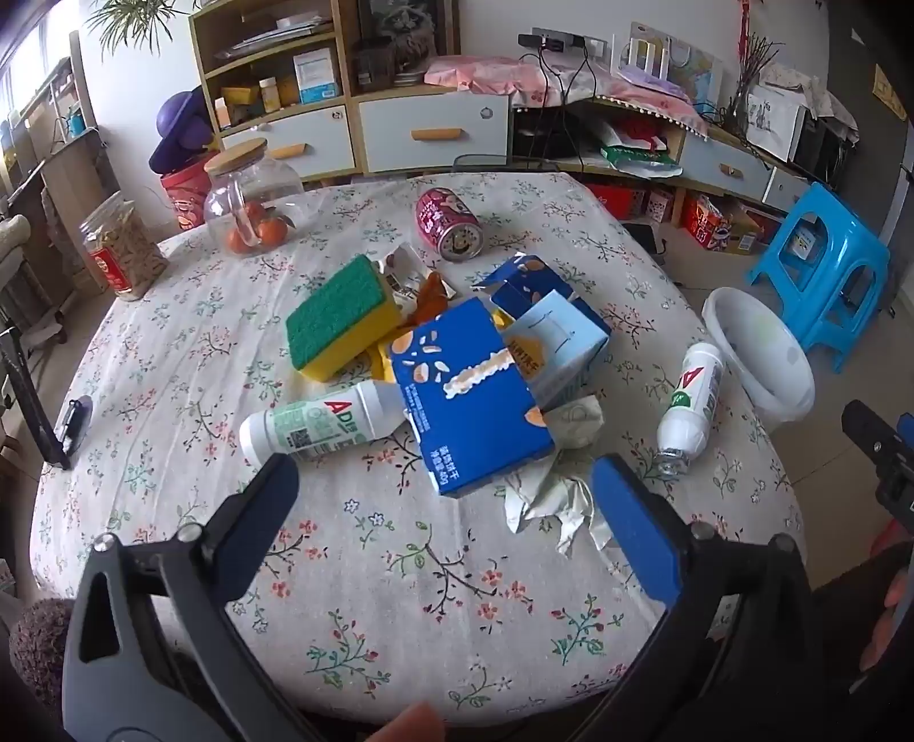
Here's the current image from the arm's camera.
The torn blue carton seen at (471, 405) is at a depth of 16.1 cm.
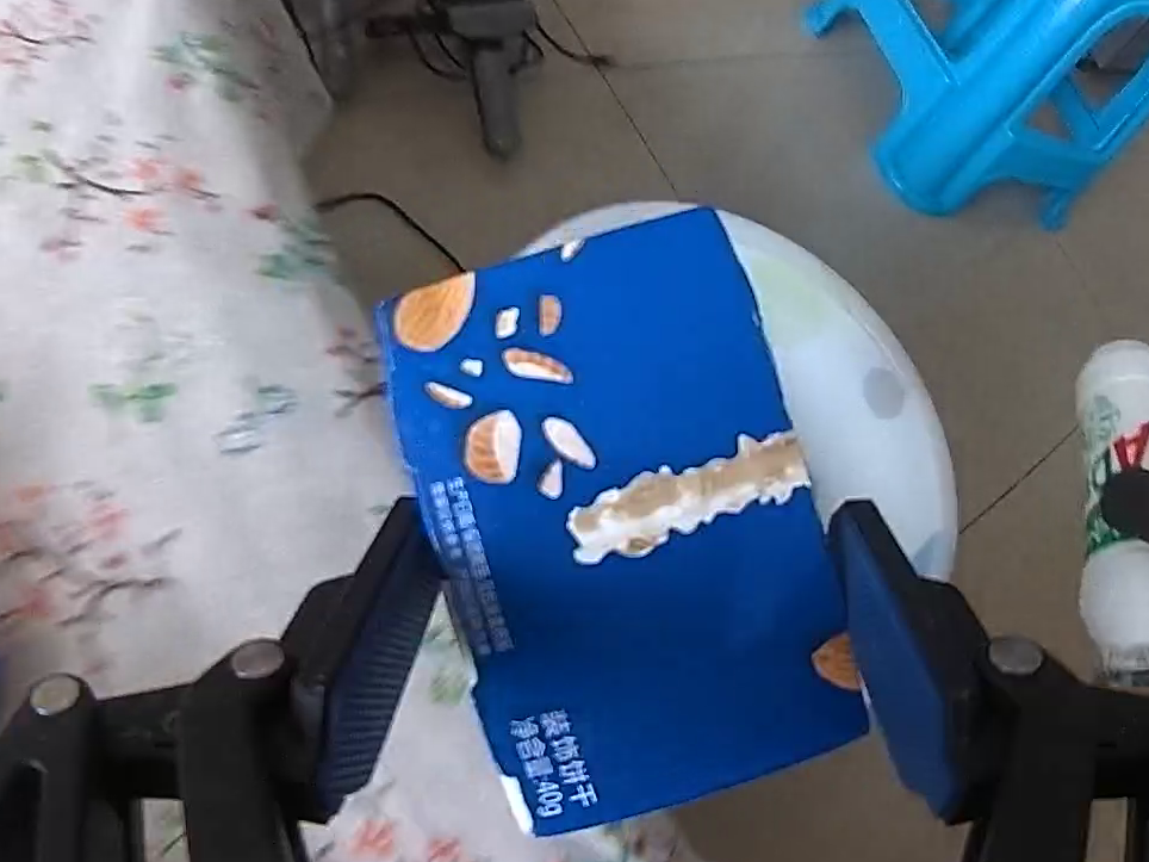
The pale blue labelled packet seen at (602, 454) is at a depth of 10.7 cm.
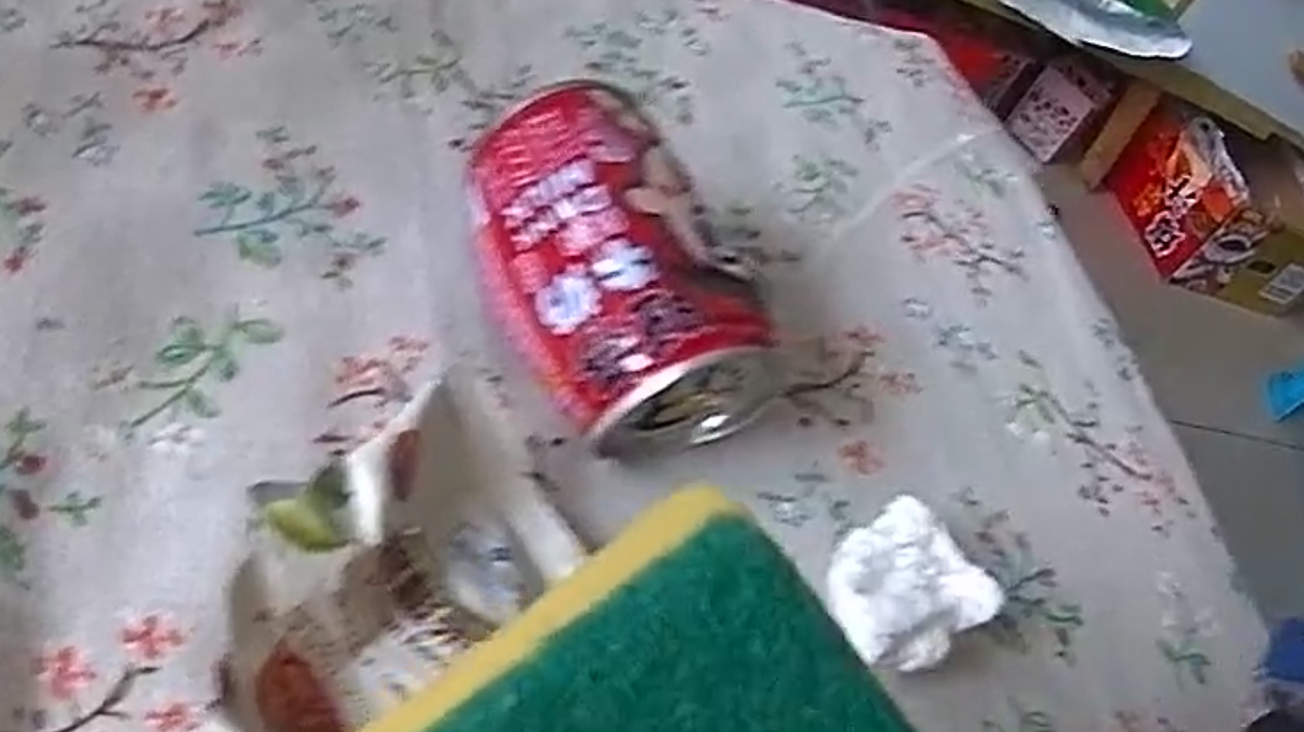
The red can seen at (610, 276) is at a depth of 23.0 cm.
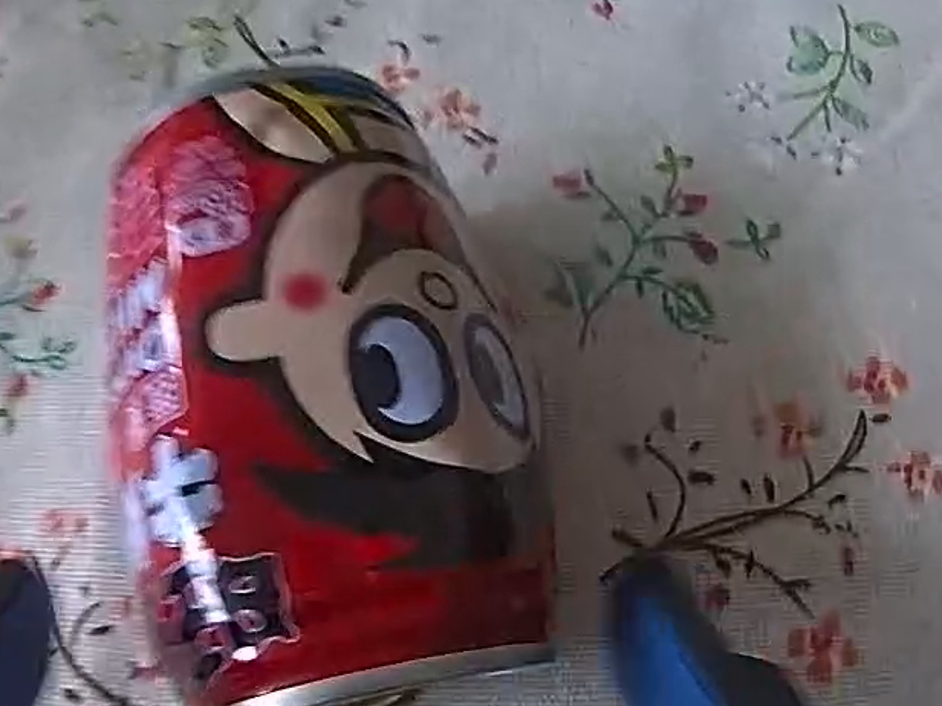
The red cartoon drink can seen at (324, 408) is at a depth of 10.6 cm.
